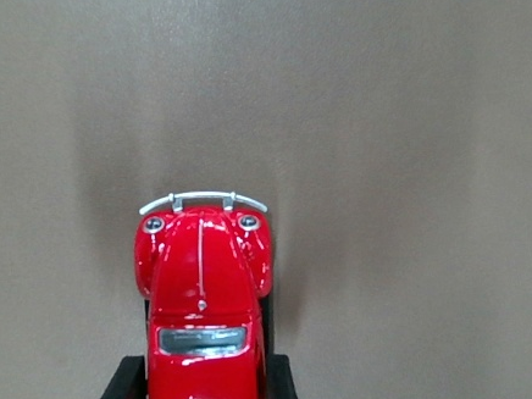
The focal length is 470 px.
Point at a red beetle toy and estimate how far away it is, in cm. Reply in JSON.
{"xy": [203, 255], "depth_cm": 14.3}
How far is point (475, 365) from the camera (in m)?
0.173
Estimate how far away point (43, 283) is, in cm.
17.5
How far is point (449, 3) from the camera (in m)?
0.158
